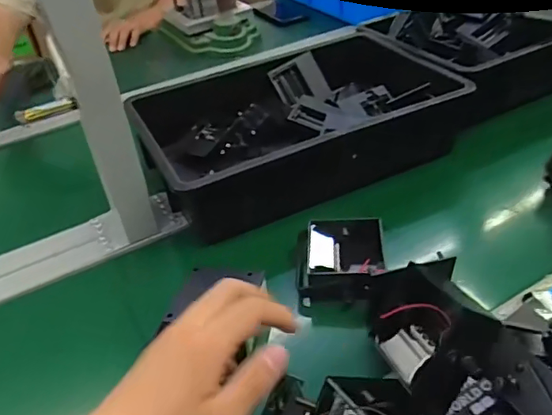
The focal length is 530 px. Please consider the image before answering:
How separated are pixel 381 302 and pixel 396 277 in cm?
2.7

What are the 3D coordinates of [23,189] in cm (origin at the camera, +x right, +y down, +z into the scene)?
(-46.0, -3.2, 96.8)

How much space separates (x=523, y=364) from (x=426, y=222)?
0.282 meters

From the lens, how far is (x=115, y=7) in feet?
4.412

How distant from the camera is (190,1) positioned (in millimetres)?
1110

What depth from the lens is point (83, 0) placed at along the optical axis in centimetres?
50.1

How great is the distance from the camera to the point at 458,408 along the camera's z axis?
0.441 m

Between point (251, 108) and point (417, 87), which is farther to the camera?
point (251, 108)

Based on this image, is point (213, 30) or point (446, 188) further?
point (213, 30)

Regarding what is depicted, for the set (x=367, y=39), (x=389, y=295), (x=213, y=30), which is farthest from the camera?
(x=213, y=30)

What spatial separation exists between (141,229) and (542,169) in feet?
1.642

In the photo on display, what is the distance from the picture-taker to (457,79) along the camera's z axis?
2.348 feet

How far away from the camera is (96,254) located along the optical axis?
64.1 centimetres

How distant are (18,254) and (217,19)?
26.33 inches

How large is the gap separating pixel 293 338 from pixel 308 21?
89.1 centimetres

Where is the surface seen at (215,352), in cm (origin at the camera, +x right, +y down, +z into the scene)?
(-3.8, 9.0, 33.0)

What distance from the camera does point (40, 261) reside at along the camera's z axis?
0.646m

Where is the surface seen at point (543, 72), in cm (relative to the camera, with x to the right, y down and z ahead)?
(40.8, -20.5, 80.9)

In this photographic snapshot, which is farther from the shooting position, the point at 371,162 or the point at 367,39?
the point at 367,39

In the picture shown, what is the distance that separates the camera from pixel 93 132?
57.5 cm

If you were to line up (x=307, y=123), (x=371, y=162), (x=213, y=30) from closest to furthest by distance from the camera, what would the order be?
(x=371, y=162) → (x=307, y=123) → (x=213, y=30)

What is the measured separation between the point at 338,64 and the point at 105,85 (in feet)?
1.469

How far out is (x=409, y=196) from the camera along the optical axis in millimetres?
691
